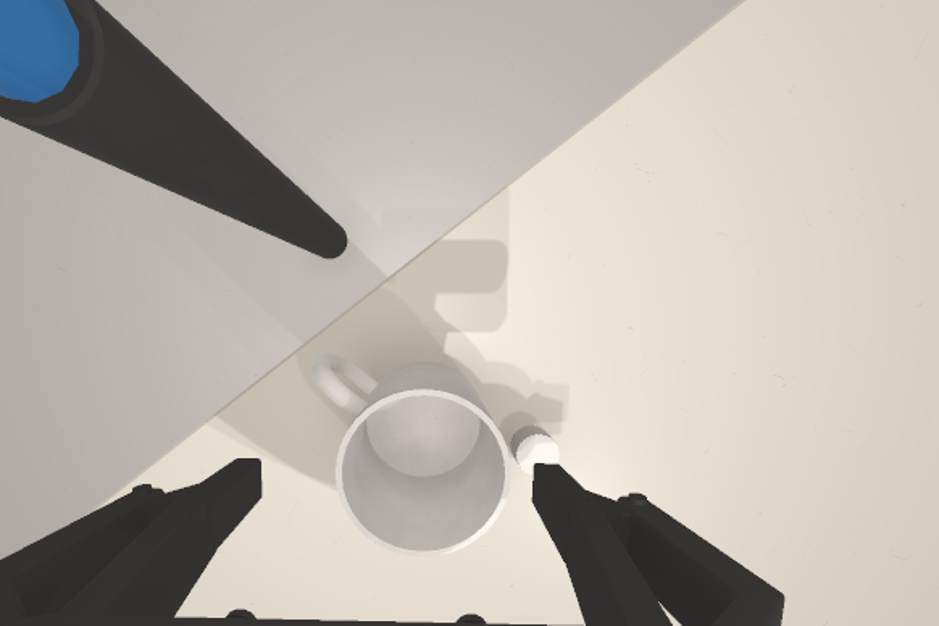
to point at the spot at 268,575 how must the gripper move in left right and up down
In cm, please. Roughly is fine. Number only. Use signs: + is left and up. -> +11, -14
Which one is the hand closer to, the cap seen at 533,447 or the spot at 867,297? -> cap seen at 533,447
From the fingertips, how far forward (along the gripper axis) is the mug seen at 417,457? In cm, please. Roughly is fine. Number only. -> 14
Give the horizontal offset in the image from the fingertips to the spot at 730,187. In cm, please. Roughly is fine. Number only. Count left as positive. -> -21
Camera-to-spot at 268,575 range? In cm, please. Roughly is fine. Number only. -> 30
